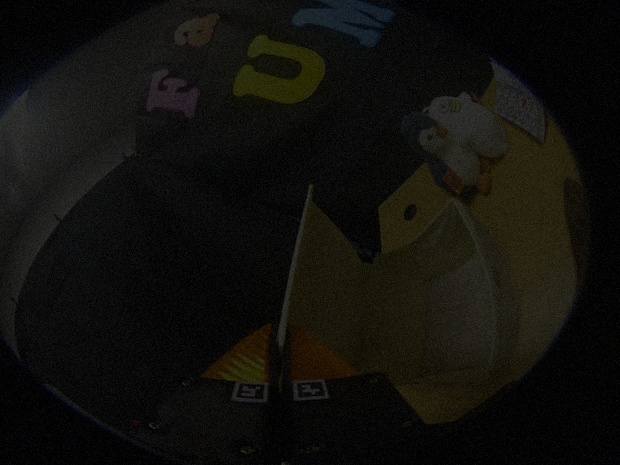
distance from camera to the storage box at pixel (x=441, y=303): 32.3cm
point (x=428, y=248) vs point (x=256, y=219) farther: point (x=256, y=219)
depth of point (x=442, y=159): 34.0cm
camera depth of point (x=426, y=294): 36.6cm
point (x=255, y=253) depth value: 83.2cm
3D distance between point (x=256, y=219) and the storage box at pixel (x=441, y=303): 80.7cm
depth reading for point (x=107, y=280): 49.6cm
